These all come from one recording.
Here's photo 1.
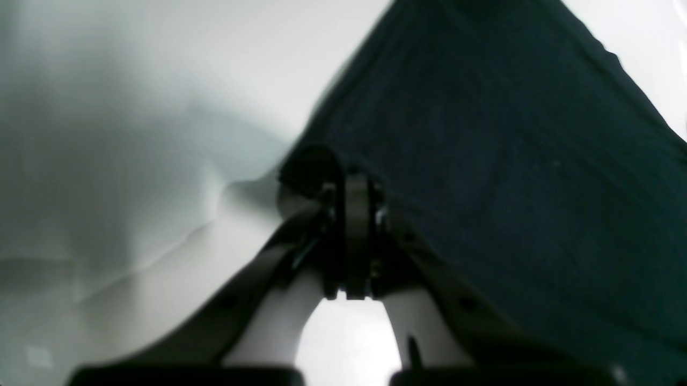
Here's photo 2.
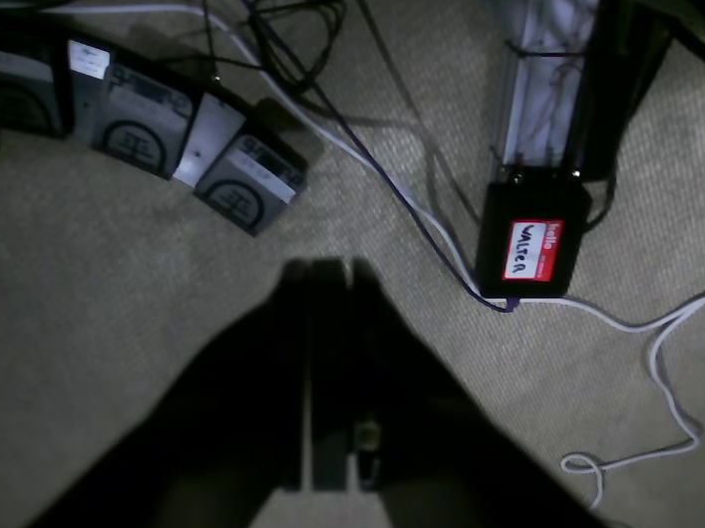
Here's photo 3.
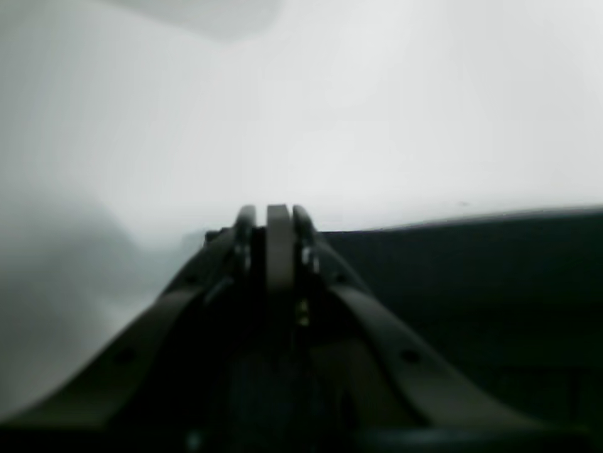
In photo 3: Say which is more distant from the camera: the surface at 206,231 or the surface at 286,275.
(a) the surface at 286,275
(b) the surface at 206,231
b
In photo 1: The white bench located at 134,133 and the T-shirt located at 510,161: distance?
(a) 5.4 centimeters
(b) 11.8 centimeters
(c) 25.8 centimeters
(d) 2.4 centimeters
c
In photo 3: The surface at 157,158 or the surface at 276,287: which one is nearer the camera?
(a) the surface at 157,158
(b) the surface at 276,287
b
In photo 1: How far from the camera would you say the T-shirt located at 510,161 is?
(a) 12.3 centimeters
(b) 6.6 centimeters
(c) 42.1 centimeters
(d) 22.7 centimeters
d
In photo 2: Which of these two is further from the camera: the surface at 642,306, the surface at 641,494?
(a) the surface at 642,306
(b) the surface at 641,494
b
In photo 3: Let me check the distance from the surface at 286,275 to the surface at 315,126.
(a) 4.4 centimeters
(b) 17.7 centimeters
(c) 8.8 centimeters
b
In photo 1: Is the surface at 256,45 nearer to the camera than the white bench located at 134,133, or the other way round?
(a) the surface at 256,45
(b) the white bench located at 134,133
b
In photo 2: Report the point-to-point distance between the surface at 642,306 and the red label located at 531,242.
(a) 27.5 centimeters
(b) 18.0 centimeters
a
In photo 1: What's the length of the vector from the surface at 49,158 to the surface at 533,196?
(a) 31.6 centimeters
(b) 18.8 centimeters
a
